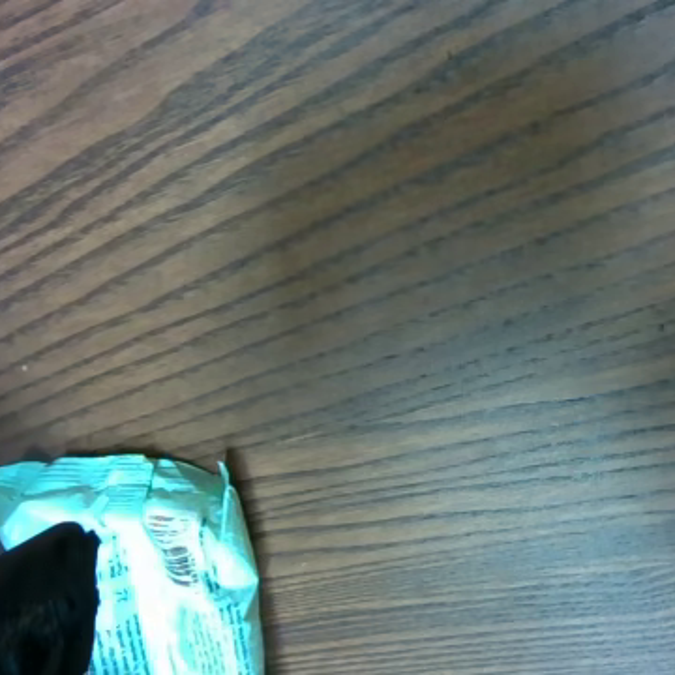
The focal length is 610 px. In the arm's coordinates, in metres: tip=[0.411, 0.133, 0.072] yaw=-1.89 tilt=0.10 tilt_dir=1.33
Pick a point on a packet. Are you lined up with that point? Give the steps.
Packet: at (175, 572)
Spot straight below the gripper: (447, 343)
Gap right in the picture: about -0.080 m
Gap up in the picture: about -0.073 m
Picture right, in the arm's axes = (cos(yaw), sin(yaw)) = (cos(-1.89), sin(-1.89)) = (-0.314, -0.949)
Picture up, in the arm's axes = (-sin(yaw), cos(yaw)) = (0.949, -0.314)
Move = gap right * picture right + gap up * picture up = -0.080 * (-0.314, -0.949) + (-0.073) * (0.949, -0.314) = (-0.044, 0.099) m
New position = tip + move = (0.411, 0.133) + (-0.044, 0.099) = (0.367, 0.232) m
Length of the move = sqrt((-0.044)^2 + 0.099^2) = 0.108 m
Lined up (within 0.02 m)? 0.108 >= 0.02, so no
